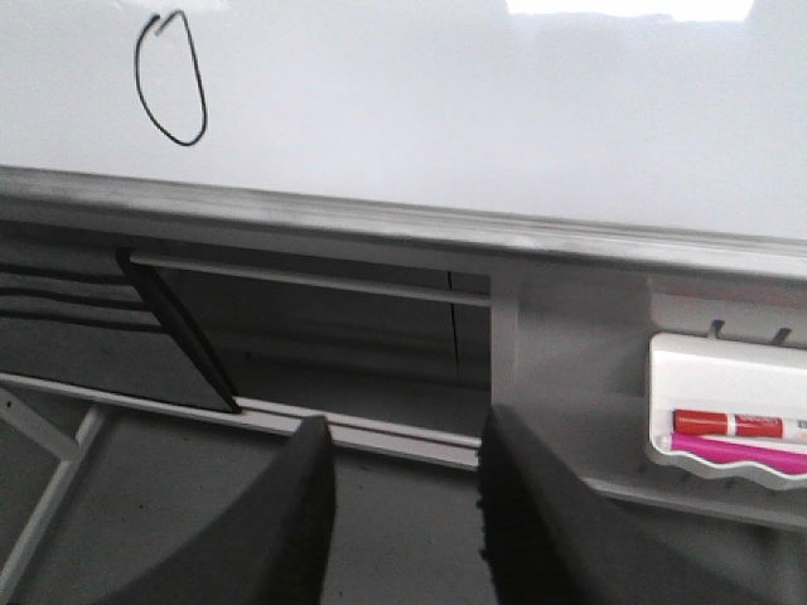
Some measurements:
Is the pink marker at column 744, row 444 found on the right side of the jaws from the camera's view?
Yep
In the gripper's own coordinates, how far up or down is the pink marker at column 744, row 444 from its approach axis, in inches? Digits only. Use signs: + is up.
-6.3
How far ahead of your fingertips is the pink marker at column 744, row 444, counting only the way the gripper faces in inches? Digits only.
9.2
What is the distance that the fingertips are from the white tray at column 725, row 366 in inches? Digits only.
14.6
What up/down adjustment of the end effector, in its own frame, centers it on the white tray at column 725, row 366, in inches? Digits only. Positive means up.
-4.9
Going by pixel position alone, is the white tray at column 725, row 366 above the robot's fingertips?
Yep
